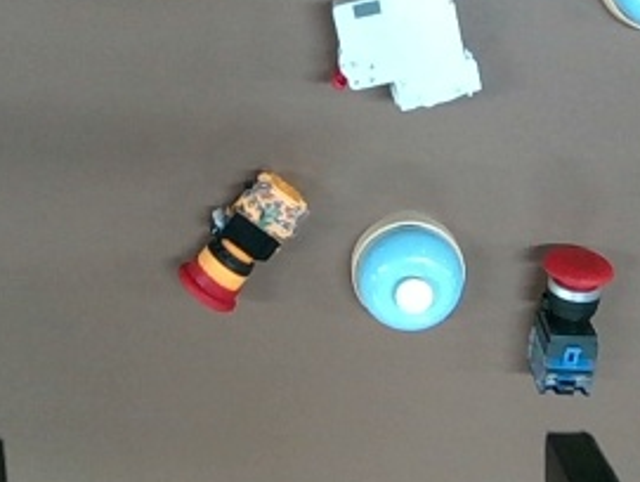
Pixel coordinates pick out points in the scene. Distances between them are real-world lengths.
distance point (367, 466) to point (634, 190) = 233 mm
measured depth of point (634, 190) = 517 mm
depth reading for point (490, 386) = 563 mm
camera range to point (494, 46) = 487 mm
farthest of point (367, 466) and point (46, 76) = point (367, 466)
